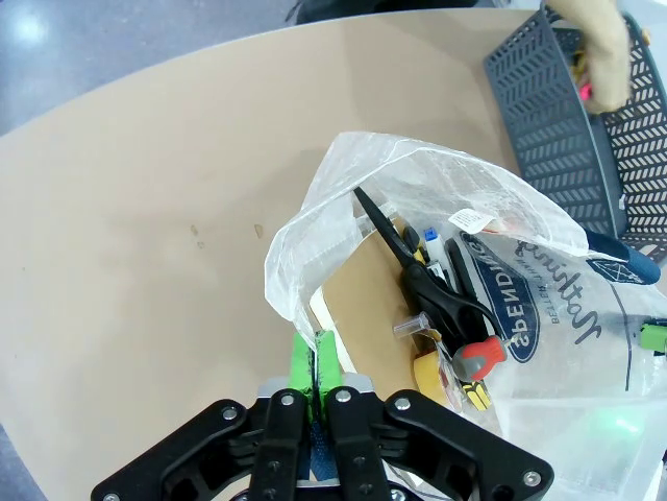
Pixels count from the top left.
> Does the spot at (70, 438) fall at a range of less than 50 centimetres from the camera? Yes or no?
yes
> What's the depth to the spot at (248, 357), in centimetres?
That's 33.8 centimetres.
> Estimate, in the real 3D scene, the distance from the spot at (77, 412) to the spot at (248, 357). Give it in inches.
About 7.8 inches apart.
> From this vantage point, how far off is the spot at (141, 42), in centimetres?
Maybe 110.2 centimetres.
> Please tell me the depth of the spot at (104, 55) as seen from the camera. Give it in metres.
The depth is 1.077 metres.
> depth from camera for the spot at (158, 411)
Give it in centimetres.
31.9 centimetres from the camera.
